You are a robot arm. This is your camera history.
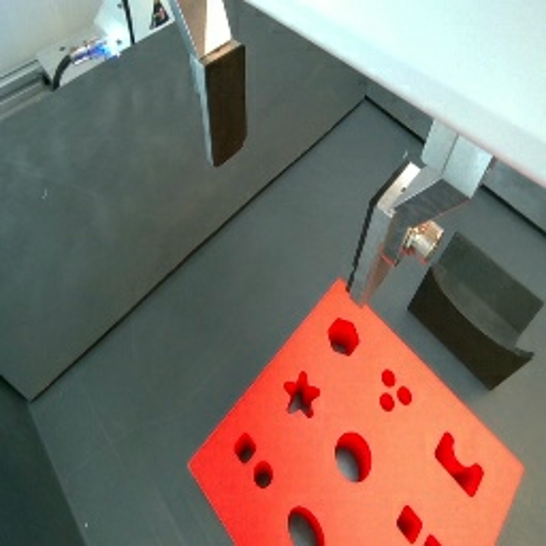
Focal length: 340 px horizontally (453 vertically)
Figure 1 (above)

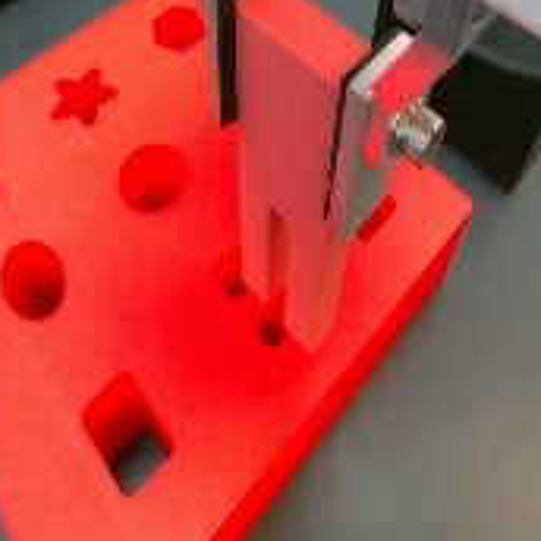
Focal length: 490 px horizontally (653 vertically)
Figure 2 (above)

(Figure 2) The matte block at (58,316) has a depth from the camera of 0.215 metres.
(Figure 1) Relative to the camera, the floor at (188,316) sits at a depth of 0.433 metres.
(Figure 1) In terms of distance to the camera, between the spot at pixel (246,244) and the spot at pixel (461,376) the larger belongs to the spot at pixel (246,244).
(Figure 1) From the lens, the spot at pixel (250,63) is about 0.479 metres away.
